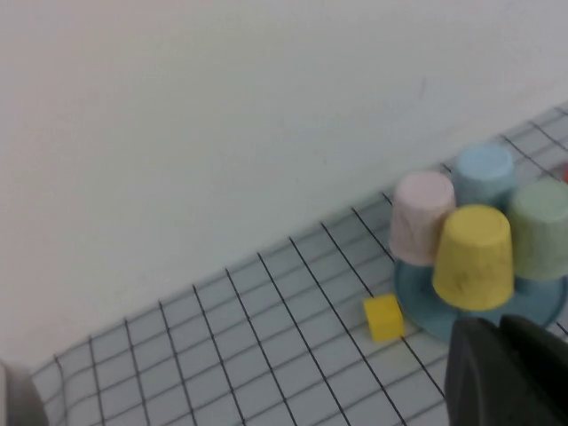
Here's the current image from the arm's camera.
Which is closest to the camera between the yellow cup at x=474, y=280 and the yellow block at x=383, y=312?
The yellow cup.

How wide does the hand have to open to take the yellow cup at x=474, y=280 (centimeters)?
7.1 centimeters.

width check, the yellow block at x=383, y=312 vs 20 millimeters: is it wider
Yes.

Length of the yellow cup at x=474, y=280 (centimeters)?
10.7 centimeters.

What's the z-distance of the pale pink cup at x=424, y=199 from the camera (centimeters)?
56.2 centimeters.

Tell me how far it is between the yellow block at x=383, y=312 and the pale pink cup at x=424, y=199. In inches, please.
5.6 inches.

